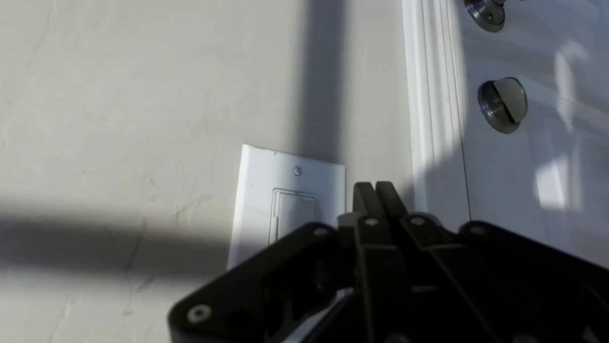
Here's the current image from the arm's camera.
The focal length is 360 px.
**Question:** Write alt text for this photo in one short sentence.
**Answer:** A black gripper reaches toward a white light switch on a pale wall beside a white door.

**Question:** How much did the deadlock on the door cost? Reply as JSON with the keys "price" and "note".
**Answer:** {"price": null, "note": "The photo doesn't show what it cost, so I can't tell."}

**Question:** Is the gap between the camera and the wall located at [140, 95] smaller than 0.6 m? Format: JSON
**Answer:** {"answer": true}

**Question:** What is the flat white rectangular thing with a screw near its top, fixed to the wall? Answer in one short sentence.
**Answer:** It is a light switch with its cover plate.

**Question:** camera distance: the point at [436, 81] less than the point at [562, 18]? Format: JSON
**Answer:** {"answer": true}

**Question:** Which one is deeper in the image, the point at [13, 305] or the light switch located at [292, 208]? Format: JSON
**Answer:** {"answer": "light switch located at [292, 208]"}

**Question:** What depth would a depth sensor at the camera report for the point at [216, 331] (metres)? A rough figure will do. Format: JSON
**Answer:** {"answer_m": 0.08}

